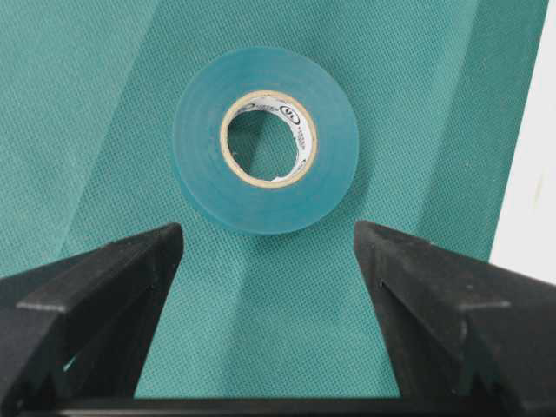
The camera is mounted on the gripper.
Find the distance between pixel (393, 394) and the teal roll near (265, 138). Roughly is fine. about 12 centimetres
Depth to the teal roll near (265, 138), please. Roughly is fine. about 23 centimetres
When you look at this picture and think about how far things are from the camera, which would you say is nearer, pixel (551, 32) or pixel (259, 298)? pixel (259, 298)
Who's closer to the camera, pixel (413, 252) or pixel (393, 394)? pixel (413, 252)
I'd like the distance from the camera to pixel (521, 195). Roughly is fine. about 25 centimetres
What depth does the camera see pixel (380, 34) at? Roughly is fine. about 24 centimetres
